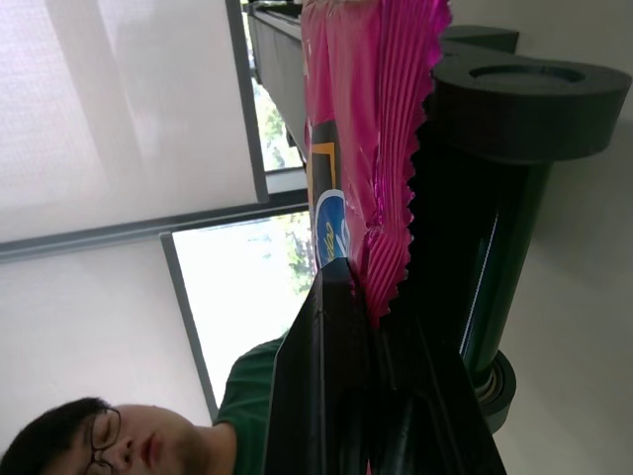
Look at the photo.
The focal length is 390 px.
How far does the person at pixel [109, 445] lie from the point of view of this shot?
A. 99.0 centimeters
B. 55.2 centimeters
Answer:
B. 55.2 centimeters
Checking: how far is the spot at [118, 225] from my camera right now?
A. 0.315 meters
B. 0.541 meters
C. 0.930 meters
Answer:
C. 0.930 meters
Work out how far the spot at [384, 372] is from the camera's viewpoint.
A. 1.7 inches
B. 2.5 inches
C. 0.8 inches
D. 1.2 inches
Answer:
B. 2.5 inches
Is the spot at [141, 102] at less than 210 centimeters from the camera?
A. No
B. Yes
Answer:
B. Yes
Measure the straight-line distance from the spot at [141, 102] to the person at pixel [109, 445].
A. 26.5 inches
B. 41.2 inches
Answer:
A. 26.5 inches
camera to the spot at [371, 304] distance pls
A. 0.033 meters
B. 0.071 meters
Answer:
B. 0.071 meters
